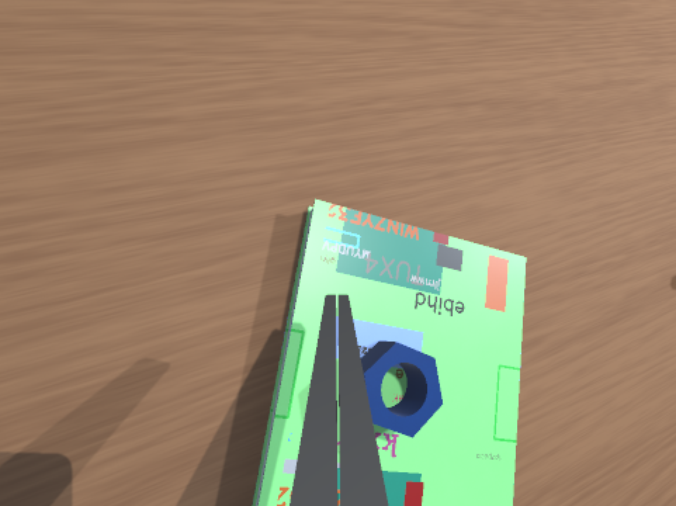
Seen from the camera, the nut at 416,390 lies at a depth of 19.7 cm.
From where the picture was taken, the spot at 229,85 is about 22.0 cm away.
Along the camera's viewing axis, the book at 432,316 is 21.9 cm out.
